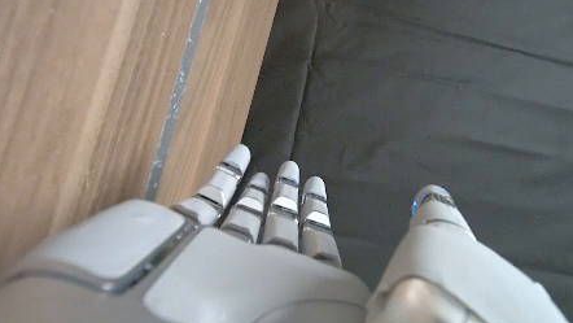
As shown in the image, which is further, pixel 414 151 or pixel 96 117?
pixel 414 151

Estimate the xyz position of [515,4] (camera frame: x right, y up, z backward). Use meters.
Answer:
(0.447, 0.281, -0.538)

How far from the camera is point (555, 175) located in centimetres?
51.5

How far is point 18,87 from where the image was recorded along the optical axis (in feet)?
0.401

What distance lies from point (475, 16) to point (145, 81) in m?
0.603

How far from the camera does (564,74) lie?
0.527 metres

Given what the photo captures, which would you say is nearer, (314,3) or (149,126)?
(149,126)

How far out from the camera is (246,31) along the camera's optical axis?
1.289 feet

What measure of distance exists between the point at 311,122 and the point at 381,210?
198 millimetres

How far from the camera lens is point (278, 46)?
54.6cm

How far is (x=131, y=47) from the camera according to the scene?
18.0 centimetres

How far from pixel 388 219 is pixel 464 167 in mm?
173

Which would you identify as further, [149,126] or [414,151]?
[414,151]

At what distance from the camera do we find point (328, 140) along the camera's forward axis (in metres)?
0.525

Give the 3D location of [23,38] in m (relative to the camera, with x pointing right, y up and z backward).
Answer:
(-0.098, 0.042, -0.120)

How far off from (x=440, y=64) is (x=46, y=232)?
0.595 m

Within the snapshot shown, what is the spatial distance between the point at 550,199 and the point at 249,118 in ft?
1.944

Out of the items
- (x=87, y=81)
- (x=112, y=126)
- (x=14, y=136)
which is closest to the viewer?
(x=14, y=136)

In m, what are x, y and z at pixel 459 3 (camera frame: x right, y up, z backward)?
(0.334, 0.279, -0.540)

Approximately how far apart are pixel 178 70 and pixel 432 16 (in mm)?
507

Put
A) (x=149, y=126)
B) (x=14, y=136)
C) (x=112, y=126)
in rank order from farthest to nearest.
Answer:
(x=149, y=126) → (x=112, y=126) → (x=14, y=136)

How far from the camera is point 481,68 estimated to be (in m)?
0.530

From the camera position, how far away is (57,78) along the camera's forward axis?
13.8 centimetres
